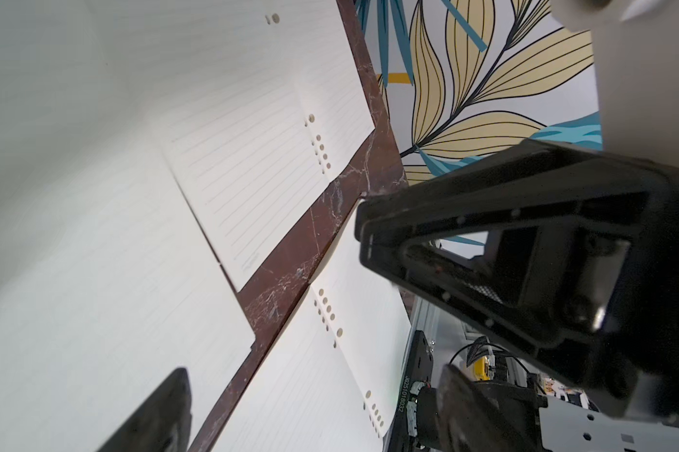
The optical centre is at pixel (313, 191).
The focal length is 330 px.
<question>In cm, how far is the notebook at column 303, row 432 from the fingertips along x, y and z, given camera axes x right, y down, z forward? Positive values mean it lies in that axis's positive direction from the fingertips.</question>
<answer>(-0.8, 12.6, 16.2)</answer>
